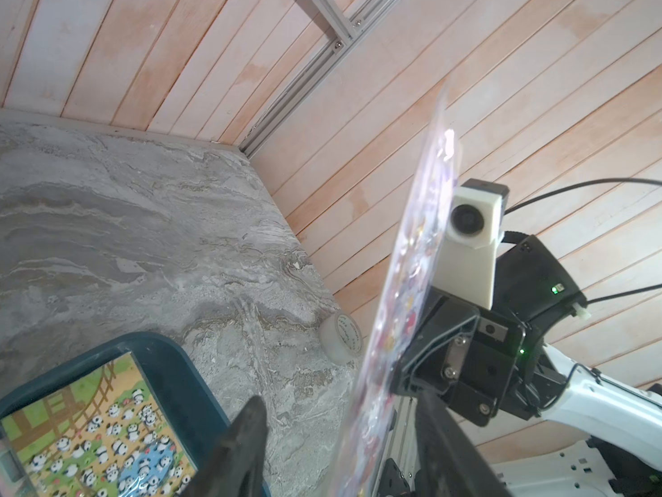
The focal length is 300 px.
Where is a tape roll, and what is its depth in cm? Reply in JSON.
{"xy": [341, 336], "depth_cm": 60.7}
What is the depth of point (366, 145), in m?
0.733
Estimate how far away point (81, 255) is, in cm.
35.5
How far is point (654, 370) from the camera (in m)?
0.607
